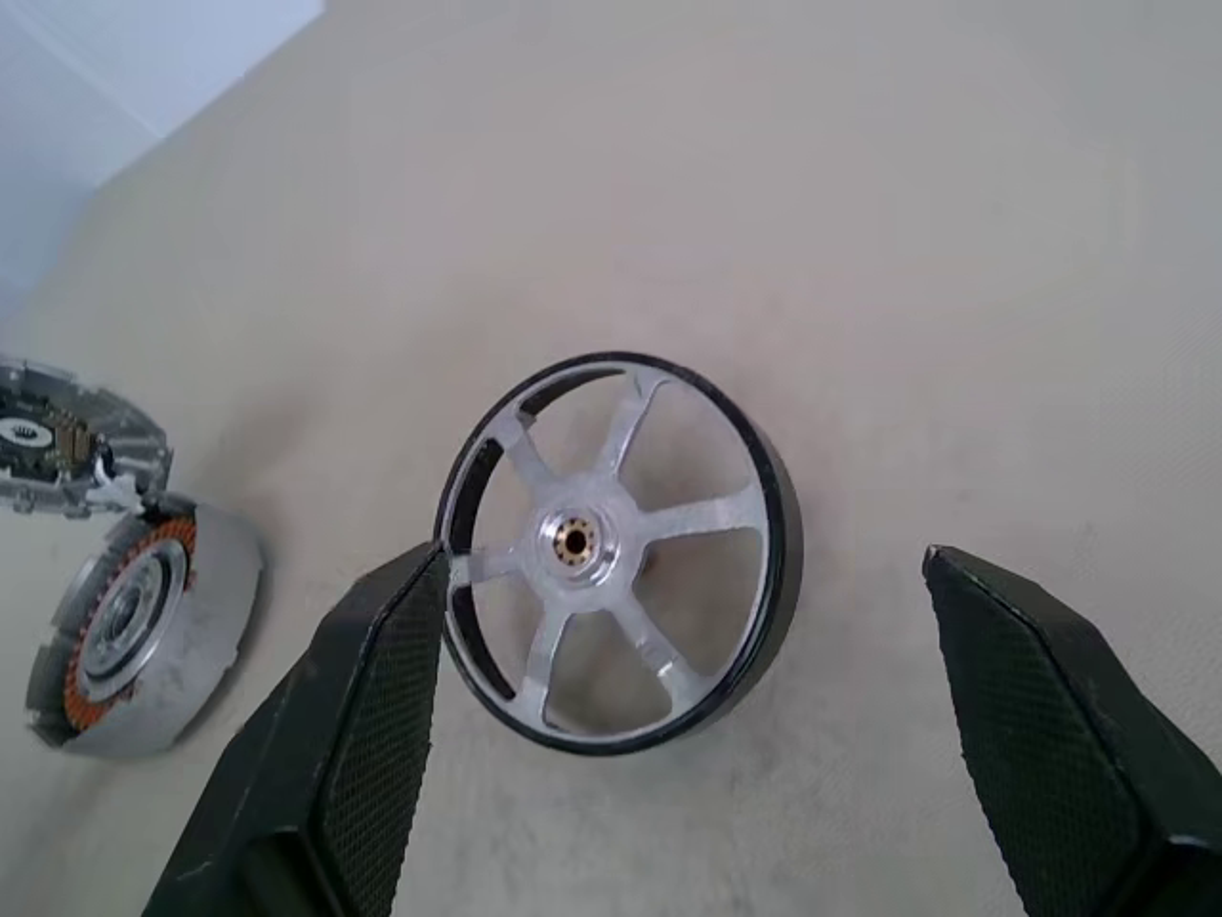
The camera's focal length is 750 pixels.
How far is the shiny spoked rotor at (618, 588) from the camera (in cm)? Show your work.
True span ≈ 8.1 cm
Opposite edges: (618, 354), (618, 753)
Apparent span = 753 - 354 = 399 px
Distance = focal length * true span / apparent span = 750 * 8.1 / 399 = 15.2 cm
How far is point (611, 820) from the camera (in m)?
0.149
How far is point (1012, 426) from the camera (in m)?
0.142
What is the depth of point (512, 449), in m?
0.166
